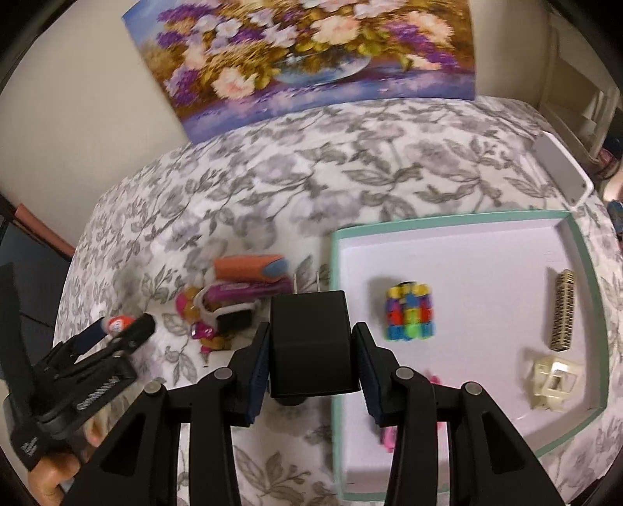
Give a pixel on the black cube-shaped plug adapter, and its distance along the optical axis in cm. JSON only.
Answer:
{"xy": [312, 343], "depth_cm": 10.4}

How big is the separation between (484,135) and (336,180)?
24.5cm

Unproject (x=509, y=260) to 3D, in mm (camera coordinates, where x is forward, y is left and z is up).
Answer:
(175, -196, 7)

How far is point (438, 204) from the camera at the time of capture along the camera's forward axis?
0.726ft

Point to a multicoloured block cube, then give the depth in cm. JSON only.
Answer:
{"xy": [409, 311], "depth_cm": 15.5}

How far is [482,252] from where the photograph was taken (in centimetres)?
18.7

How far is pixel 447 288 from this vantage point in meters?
0.186

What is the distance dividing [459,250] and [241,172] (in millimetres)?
303

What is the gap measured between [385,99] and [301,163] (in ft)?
0.706

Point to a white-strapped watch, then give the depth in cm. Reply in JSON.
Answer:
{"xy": [230, 317], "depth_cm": 20.1}

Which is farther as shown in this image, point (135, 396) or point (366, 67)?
point (366, 67)

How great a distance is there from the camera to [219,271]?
0.728 feet

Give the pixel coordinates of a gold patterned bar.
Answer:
(564, 311)

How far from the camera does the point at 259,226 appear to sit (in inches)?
10.71

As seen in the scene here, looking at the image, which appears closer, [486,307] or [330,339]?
[330,339]

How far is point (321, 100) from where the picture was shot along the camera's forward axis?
13.60 inches

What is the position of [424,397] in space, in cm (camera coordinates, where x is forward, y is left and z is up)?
(6.1, -3.6, -4.1)

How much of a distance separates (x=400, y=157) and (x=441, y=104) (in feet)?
0.601

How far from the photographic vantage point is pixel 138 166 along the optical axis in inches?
19.81

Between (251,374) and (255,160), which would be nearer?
(251,374)

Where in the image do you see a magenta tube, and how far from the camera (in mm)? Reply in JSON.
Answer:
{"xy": [249, 290], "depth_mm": 212}

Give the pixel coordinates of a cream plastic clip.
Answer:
[553,380]

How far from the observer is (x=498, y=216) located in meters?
0.172
